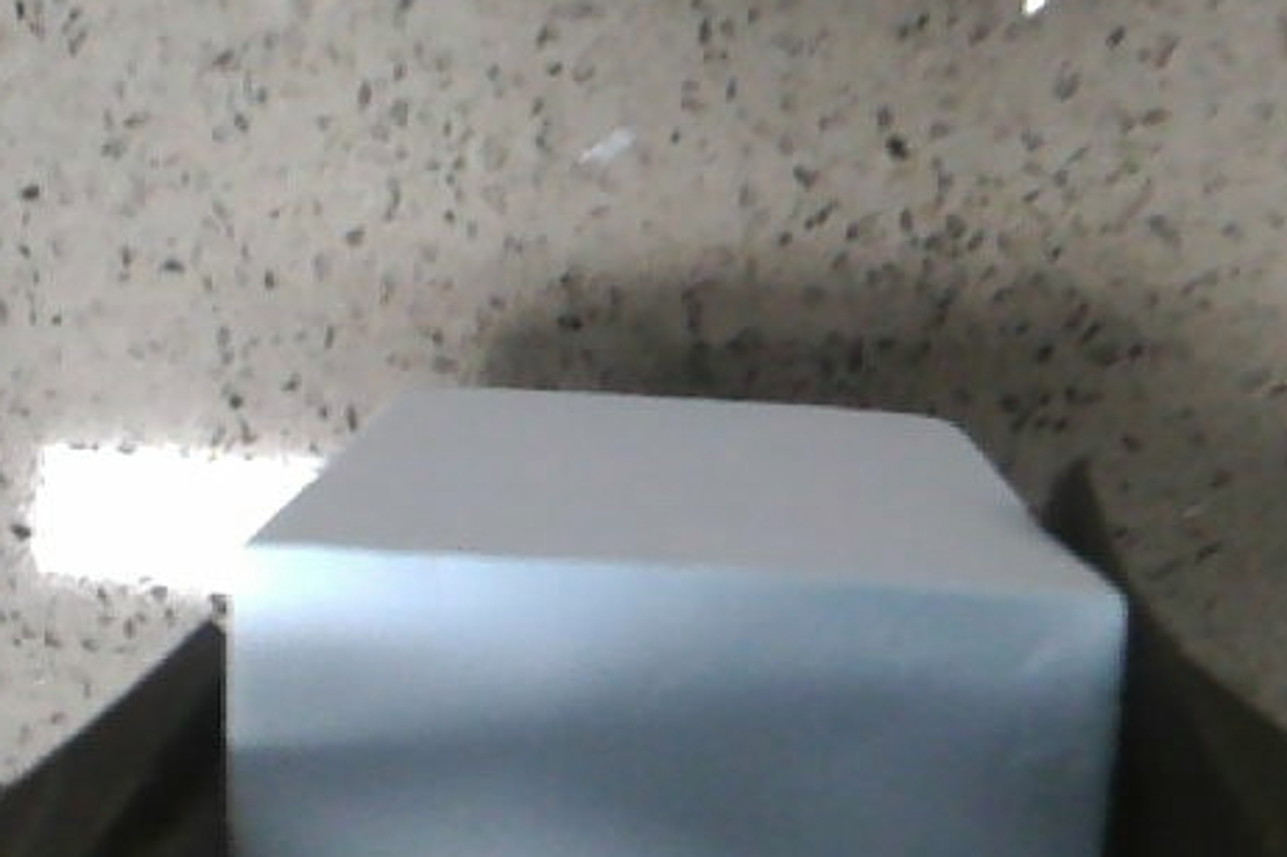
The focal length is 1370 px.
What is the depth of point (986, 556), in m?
0.095
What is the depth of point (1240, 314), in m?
0.162
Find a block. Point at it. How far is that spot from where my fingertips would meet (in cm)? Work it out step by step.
Where the fingertips would meet: pixel (663, 671), depth ≈ 11.7 cm
Block: pixel (632, 696), depth ≈ 8.8 cm
Ahead = object depth − fingertip depth = 8.8 − 11.7 = -2.9 cm
Right of the fingertips ≈ -0.3 cm
Down from the fingertips ≈ -0.6 cm
Straight-line distance = √(ahead² + right² + down²) = √((-2.9)² + (-0.3)² + (-0.6)²) = 3.0 cm
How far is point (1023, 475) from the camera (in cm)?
16.4
